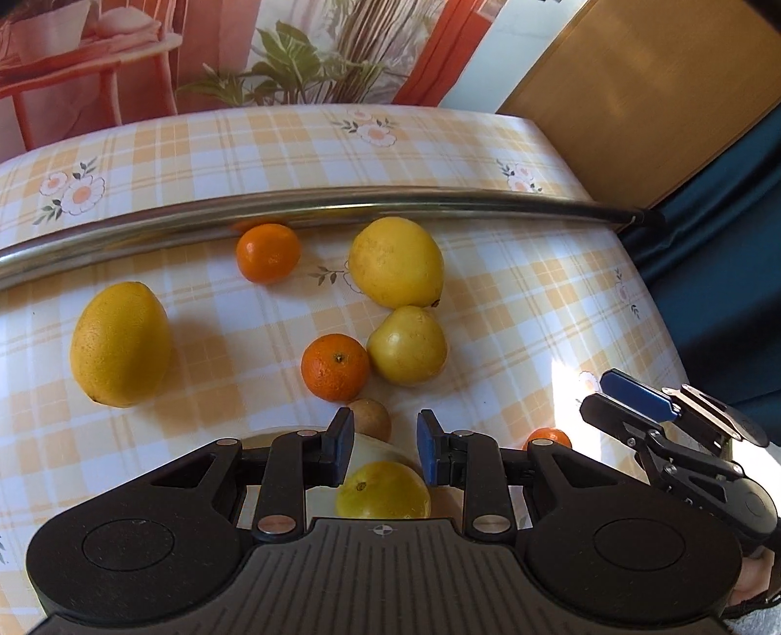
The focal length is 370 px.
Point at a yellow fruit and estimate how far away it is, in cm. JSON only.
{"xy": [408, 345], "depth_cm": 19.6}
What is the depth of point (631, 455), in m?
0.282
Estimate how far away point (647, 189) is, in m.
0.462
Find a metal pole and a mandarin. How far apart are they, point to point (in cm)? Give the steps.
Metal pole: at (342, 213), depth: about 23.7 cm
Mandarin: at (335, 368), depth: about 18.8 cm
Difference across the image: about 9.9 cm
Depth difference = 23.7 - 18.8 = 4.9 cm
Distance = sqrt(difference across the image^2 + depth difference^2) = sqrt(9.9^2 + 4.9^2) = 11.0 cm
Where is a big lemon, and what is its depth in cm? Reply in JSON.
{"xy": [120, 345], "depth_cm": 13.2}
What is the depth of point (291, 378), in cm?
20.6
